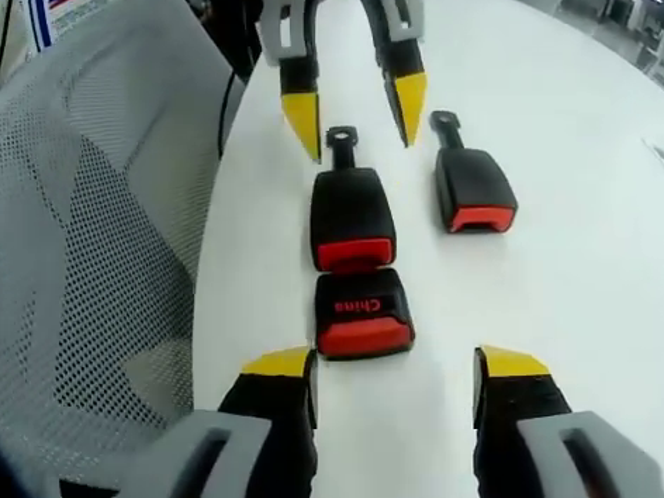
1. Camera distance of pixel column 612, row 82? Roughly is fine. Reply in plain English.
The depth is 37 cm.
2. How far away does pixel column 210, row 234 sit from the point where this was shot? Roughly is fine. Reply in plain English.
Its depth is about 23 cm.
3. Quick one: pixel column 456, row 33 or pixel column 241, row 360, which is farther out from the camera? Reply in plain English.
Pixel column 456, row 33 is further away.
